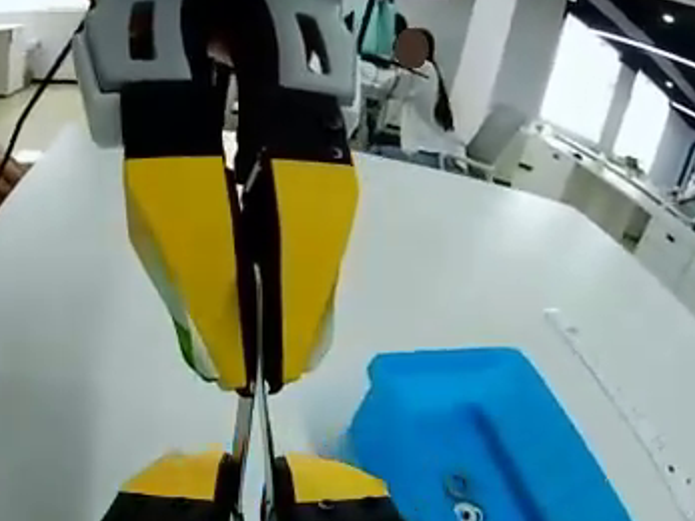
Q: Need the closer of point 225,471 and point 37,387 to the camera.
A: point 225,471
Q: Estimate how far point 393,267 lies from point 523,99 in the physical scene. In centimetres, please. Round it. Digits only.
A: 434
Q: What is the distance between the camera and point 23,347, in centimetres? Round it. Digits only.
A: 19
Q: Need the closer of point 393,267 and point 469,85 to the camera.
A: point 393,267
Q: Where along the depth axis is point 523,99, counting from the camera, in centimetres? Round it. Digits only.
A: 397
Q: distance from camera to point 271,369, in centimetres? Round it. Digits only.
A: 8
